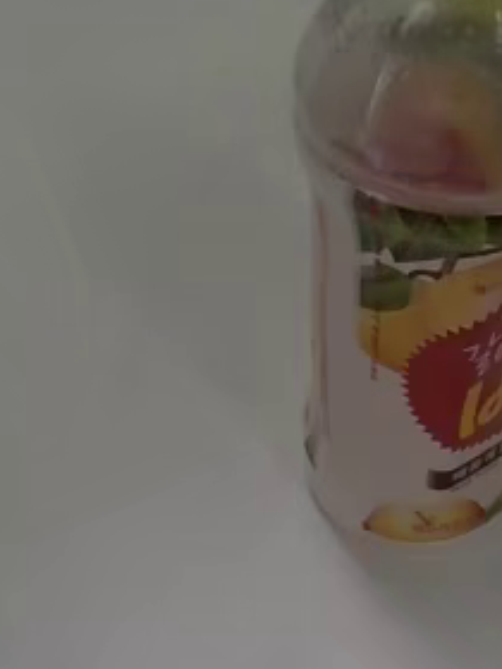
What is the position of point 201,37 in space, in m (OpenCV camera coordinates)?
(-0.023, -0.142, 0.443)

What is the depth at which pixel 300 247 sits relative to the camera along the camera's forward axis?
350mm

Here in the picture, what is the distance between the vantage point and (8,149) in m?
0.389

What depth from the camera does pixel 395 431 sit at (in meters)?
0.231

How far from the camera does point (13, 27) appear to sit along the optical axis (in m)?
0.451

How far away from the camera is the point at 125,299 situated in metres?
0.334

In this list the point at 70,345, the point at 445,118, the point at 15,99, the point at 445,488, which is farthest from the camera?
the point at 15,99

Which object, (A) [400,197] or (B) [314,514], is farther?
(B) [314,514]

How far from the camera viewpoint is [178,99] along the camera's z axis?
410mm

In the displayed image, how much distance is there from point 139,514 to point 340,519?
5.8 cm

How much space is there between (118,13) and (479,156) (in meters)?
0.338

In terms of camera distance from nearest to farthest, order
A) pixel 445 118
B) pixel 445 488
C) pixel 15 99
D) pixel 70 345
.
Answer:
1. pixel 445 118
2. pixel 445 488
3. pixel 70 345
4. pixel 15 99

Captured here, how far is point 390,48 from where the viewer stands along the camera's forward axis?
16.2 centimetres

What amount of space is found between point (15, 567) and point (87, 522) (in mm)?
23

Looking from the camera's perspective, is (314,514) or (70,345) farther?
(70,345)

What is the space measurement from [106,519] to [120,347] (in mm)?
65

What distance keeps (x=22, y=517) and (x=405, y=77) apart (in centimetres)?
17.7

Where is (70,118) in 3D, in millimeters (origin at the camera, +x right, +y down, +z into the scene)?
(-77, -93, 403)

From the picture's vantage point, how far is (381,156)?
0.171m

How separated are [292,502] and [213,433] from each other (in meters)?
0.034

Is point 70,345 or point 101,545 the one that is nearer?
point 101,545

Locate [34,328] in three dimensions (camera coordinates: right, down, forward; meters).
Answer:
(-0.073, -0.002, 0.323)

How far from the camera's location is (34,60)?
43.1 cm
